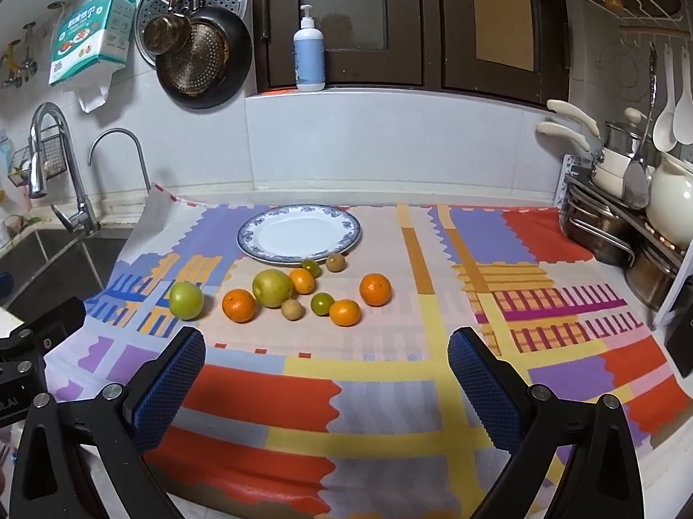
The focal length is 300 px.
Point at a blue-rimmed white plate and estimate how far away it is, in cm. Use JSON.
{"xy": [292, 234], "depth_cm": 53.8}
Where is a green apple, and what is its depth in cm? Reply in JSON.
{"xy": [273, 286], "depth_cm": 35.1}
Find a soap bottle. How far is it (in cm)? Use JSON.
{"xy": [307, 41], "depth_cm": 47.3}
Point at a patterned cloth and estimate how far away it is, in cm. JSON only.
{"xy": [310, 424], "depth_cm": 22.9}
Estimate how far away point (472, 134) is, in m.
0.53
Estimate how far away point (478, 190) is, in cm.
58.3
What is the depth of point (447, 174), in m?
0.58
